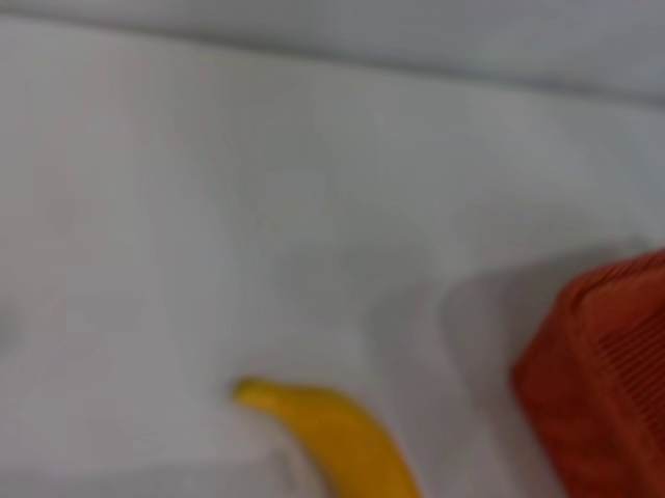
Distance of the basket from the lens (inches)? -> 13.6
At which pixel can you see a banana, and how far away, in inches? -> (x=338, y=436), 13.8in
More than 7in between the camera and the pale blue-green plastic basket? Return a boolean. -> Not found.
